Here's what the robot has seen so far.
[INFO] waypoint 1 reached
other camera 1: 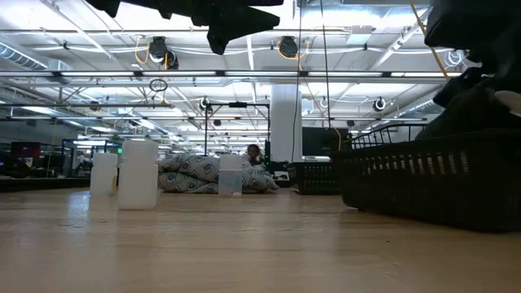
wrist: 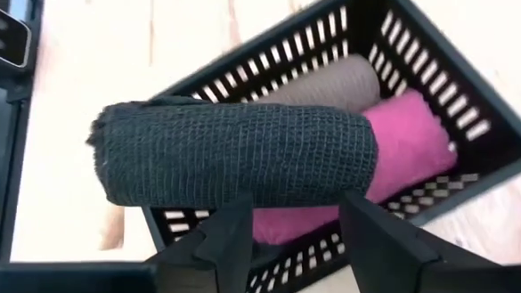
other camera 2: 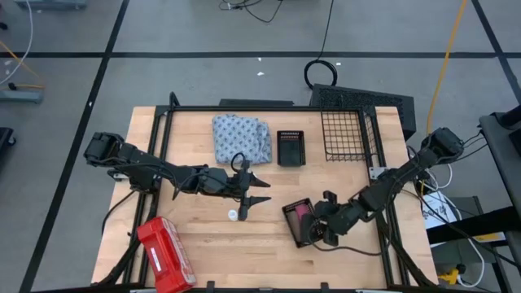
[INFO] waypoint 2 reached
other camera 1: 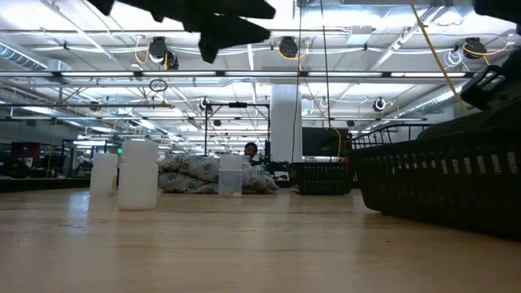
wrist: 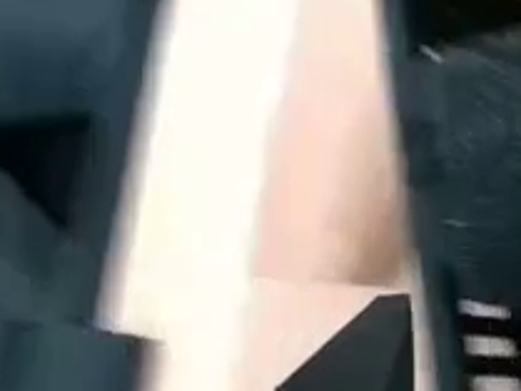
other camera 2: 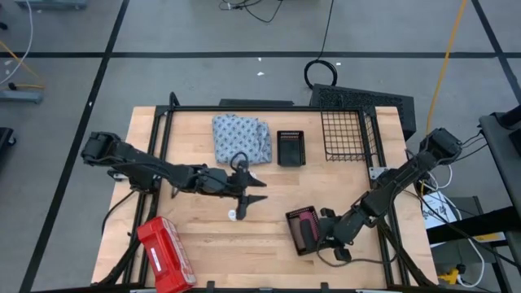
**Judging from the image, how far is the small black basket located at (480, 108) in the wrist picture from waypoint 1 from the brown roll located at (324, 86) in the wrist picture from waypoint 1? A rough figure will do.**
6 centimetres

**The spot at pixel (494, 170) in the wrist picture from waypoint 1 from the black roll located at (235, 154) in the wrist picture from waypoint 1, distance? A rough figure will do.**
9 centimetres

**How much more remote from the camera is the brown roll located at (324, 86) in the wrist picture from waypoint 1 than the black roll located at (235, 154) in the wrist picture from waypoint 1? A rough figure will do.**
4 centimetres

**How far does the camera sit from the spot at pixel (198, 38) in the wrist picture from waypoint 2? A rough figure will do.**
25 centimetres

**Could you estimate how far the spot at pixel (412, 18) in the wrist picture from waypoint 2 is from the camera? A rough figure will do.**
14 centimetres

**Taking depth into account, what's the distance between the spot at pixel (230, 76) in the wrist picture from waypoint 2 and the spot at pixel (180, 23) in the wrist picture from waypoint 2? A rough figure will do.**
3 centimetres

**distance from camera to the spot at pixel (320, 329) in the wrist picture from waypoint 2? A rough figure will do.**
20 centimetres

